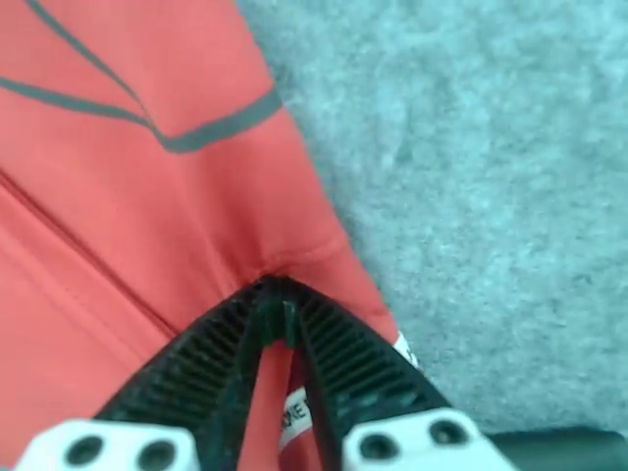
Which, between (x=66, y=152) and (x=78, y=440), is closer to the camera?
(x=78, y=440)

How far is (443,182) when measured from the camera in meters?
0.10

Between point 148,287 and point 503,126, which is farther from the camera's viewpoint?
point 148,287

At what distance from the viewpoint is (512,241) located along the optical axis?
0.346 feet

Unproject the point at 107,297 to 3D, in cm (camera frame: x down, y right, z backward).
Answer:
(1.9, -5.7, -12.6)

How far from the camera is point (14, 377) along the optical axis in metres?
0.15

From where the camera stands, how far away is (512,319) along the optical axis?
0.380 feet

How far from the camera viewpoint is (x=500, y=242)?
0.11 meters

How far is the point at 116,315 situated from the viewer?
12.8 cm

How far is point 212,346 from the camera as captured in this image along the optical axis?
99mm

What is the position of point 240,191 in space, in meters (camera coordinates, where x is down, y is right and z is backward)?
(-0.009, -0.016, -0.105)

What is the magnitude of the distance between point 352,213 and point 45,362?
0.11 m

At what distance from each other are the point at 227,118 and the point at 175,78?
1.3 centimetres

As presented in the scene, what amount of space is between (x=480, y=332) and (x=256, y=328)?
2.33 inches

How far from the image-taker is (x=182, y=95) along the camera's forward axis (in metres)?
0.10

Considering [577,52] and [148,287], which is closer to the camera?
[577,52]

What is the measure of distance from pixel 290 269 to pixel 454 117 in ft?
0.17

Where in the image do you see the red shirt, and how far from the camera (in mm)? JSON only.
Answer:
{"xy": [128, 196], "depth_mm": 113}
